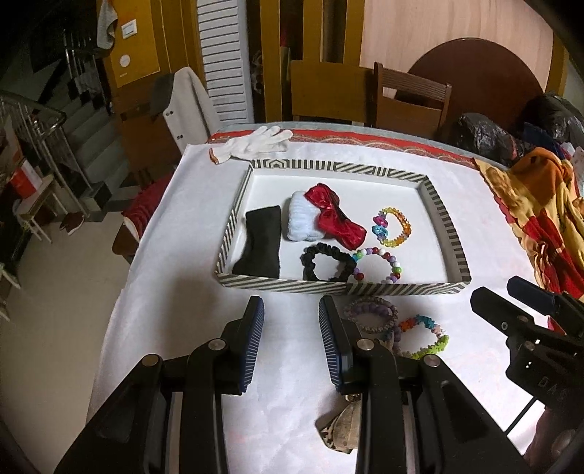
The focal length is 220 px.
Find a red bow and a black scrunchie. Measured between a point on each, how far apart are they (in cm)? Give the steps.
Red bow: at (333, 221), depth ≈ 28.6 cm
Black scrunchie: at (321, 247), depth ≈ 28.9 cm
Difference in the image plane ≈ 3.7 cm
Depth difference = 28.9 - 28.6 = 0.3 cm
Distance = sqrt(difference in the image plane^2 + depth difference^2) = sqrt(3.7^2 + 0.3^2) = 3.7 cm
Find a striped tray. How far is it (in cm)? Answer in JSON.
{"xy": [453, 254], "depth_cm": 27.3}
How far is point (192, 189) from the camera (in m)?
0.38
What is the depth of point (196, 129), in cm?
80.0
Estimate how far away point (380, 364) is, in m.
0.06
